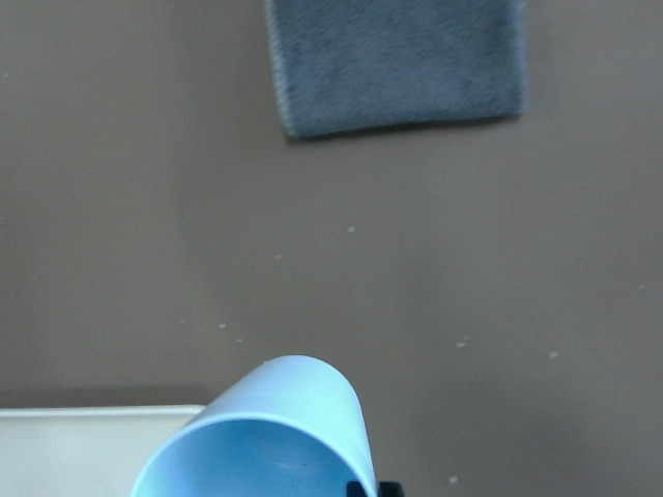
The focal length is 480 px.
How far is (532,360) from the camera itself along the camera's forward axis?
0.25 meters

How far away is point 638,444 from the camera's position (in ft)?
0.80

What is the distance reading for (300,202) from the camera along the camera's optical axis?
10.45 inches

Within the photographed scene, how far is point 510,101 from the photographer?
233 millimetres

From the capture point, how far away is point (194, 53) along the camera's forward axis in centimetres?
26.9

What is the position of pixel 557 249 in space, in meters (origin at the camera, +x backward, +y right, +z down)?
(-0.243, 0.114, 0.001)

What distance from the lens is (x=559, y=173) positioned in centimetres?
23.9

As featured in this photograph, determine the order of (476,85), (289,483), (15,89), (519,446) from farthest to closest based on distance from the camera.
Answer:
(15,89)
(519,446)
(476,85)
(289,483)

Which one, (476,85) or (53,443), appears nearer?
(476,85)

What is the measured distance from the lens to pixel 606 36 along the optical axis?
230mm

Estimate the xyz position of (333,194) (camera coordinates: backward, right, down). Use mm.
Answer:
(-262, 0, -29)

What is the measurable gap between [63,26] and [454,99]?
0.23 meters

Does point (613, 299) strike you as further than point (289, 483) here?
Yes

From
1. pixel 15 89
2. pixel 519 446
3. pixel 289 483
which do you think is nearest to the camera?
pixel 289 483

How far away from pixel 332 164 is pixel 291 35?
0.07 metres

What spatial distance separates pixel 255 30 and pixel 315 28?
0.04 meters

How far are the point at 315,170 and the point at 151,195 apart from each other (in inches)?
3.92

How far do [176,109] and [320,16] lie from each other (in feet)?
0.32

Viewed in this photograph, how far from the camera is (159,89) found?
0.28 meters

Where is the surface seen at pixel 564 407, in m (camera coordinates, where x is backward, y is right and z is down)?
(-0.249, 0.120, 0.084)

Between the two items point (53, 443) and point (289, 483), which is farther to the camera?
point (53, 443)

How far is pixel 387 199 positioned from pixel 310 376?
105 millimetres

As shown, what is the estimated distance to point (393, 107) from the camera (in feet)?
0.79
